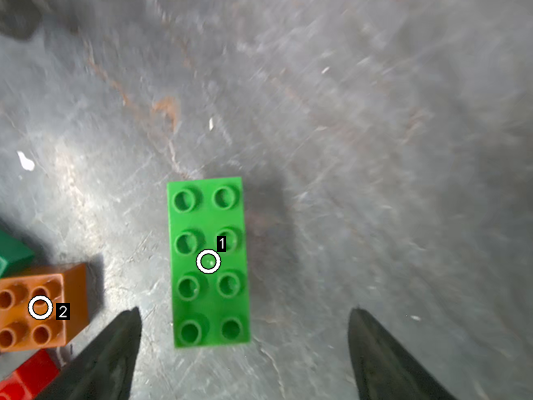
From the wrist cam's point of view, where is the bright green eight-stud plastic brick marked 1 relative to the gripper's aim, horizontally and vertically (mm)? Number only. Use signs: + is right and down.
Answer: -16, -4
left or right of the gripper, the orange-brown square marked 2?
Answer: left
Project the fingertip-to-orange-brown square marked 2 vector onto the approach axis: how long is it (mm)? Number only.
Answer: 26
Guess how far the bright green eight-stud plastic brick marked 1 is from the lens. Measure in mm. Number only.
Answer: 115
